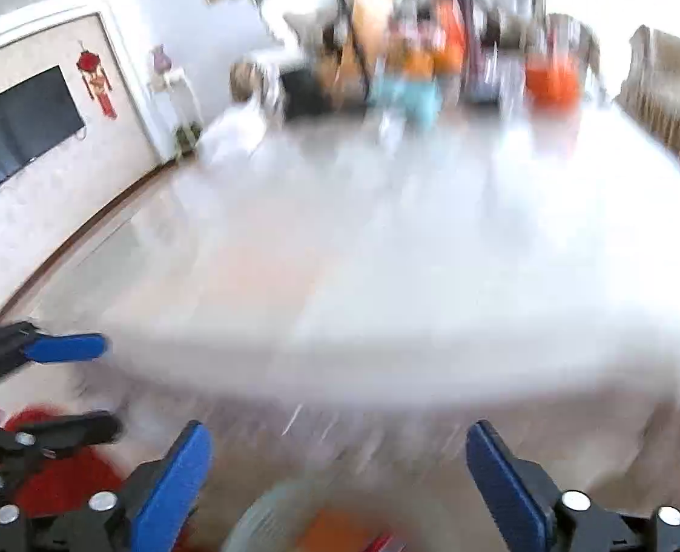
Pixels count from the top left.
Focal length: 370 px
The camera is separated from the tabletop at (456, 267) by 210 mm.
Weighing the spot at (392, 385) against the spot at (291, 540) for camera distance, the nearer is the spot at (392, 385).
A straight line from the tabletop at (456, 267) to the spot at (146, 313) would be 230 mm long.
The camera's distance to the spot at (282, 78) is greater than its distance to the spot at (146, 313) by 450 mm.
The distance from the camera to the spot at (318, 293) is 224 mm.
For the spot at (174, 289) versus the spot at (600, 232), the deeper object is the spot at (174, 289).
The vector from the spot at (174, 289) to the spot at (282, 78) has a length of 619 mm.
